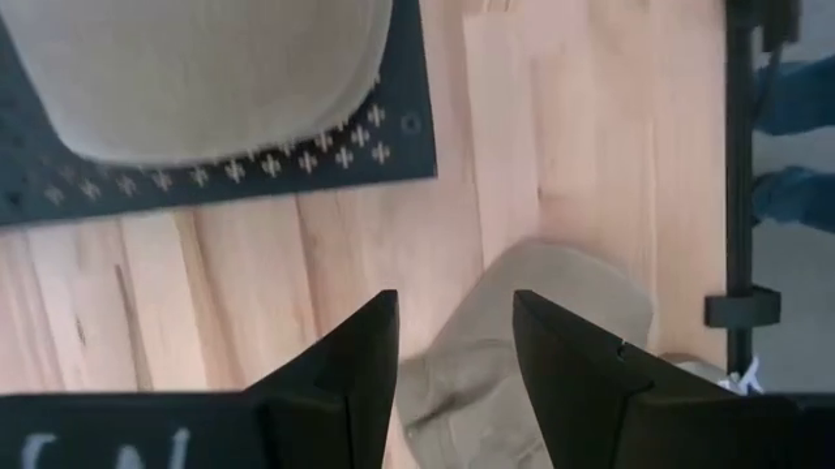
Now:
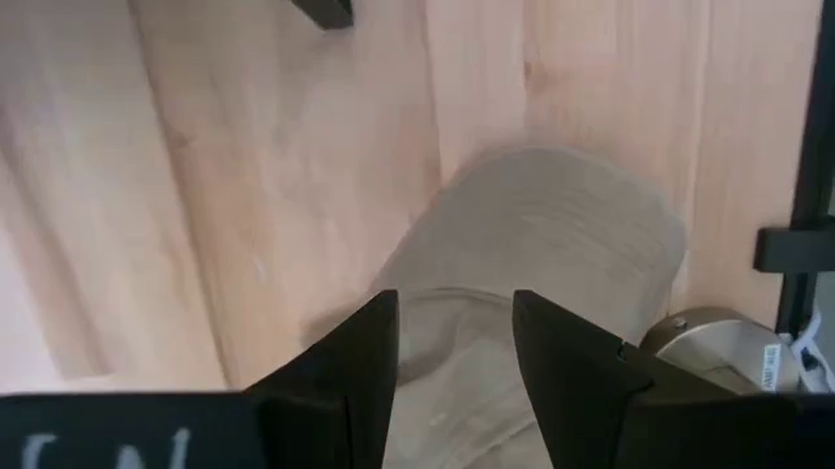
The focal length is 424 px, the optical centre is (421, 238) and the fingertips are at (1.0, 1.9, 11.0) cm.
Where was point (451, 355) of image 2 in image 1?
[496, 386]
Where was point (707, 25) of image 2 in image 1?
[655, 164]
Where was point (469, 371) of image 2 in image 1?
[509, 398]
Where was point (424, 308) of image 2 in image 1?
[474, 354]
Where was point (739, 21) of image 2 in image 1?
[675, 161]
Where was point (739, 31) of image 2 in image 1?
[675, 168]
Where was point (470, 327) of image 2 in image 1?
[506, 368]
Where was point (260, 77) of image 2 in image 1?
[367, 202]
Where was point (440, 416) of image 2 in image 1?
[487, 431]
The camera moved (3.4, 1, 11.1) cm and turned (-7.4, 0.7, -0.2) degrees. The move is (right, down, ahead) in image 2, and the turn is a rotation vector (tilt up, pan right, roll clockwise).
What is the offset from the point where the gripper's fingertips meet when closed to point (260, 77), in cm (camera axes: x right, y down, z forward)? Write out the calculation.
Match in image 1: (367, 202)
Lens distortion: small
Without the rotation = (367, 202) rotated by (7.4, -0.7, 0.2) degrees = (361, 146)
Disparity in x = 361 - 260 = 101 px
Pixels from centre = 361 - 421 = -60 px
Depth = (focal length · move right - pixels from centre · move ahead) / disparity = (424 · 3.4 - (-60) · 11.1) / 101 = (1441.6 - (-666)) / 101 = 2107.6 / 101 = 20.9 cm
Right of the camera = (x - centre x) · depth / focal length = (260 - 421) · 20.9 / 424 = -7.9 cm
Down from the camera = (y - centre y) · depth / focal length = (77 - 238) · 20.9 / 424 = -7.9 cm
Offset = (right, down, depth) - fingertips = (-7.9, -7.9, 20.9) - (1.0, 1.9, 11.0) = (-8.9, -9.8, 9.9) cm
Between the fingers? no
